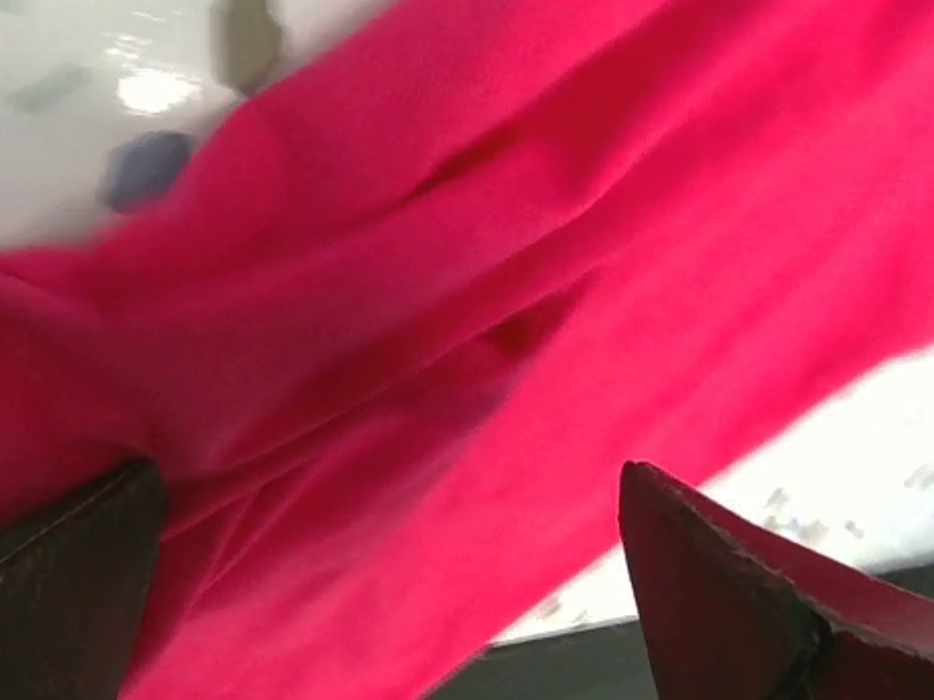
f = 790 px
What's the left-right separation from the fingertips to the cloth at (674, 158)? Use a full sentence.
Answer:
The left/right gap between the gripper fingers and the cloth at (674, 158) measures 0.059 m to the right.
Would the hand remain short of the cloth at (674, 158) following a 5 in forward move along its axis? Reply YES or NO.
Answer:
NO
